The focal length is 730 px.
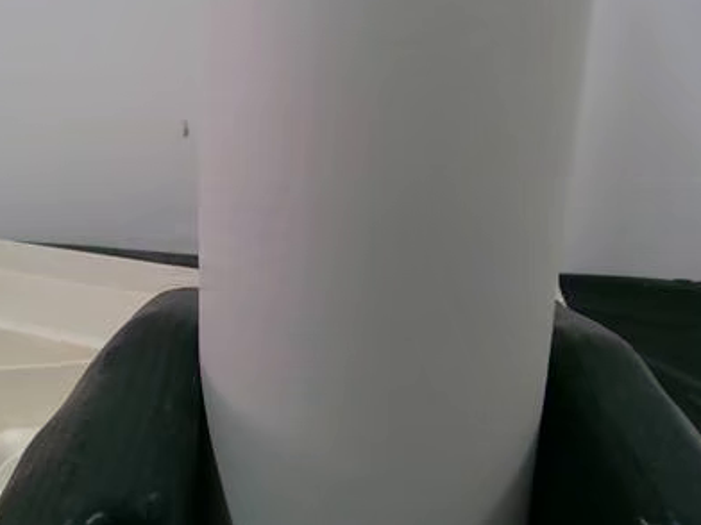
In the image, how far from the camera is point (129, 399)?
0.199 ft

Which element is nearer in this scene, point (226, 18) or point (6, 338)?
point (226, 18)

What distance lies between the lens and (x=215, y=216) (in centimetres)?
6.4

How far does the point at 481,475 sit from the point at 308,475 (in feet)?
0.050

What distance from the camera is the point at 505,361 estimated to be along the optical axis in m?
0.063

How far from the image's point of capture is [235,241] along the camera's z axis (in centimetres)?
6.2

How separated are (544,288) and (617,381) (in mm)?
12

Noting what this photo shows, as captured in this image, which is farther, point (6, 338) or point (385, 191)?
point (6, 338)

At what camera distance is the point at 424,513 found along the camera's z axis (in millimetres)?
63

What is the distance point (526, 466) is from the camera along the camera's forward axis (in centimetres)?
6.9

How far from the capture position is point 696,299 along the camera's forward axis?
0.486m

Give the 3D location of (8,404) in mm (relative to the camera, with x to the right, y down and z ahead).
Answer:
(-149, 62, 306)

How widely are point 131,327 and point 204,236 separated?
13mm

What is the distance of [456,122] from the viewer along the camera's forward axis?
0.057 m

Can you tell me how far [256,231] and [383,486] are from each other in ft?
0.079

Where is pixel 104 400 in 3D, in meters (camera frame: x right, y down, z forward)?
(-0.021, 0.012, 0.060)

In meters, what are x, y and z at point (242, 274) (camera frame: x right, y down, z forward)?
(-0.009, 0.001, 0.062)

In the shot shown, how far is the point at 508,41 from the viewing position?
0.190 ft
